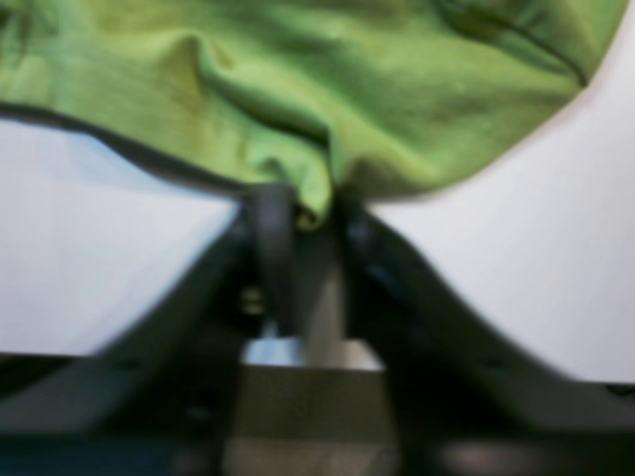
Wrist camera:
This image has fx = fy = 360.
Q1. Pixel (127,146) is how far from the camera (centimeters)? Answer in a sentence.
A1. The distance from the camera to pixel (127,146) is 10.8 cm.

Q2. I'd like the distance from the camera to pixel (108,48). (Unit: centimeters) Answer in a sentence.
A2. Pixel (108,48) sits 9.4 cm from the camera.

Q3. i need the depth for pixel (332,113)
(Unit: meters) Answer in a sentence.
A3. Pixel (332,113) appears at a camera distance of 0.100 m.

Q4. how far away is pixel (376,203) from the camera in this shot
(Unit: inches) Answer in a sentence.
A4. The camera is separated from pixel (376,203) by 4.2 in.

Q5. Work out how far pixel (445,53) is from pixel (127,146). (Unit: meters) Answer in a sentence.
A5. The estimated distance from pixel (127,146) to pixel (445,53) is 0.095 m.

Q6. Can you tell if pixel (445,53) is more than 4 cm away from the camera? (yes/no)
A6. yes

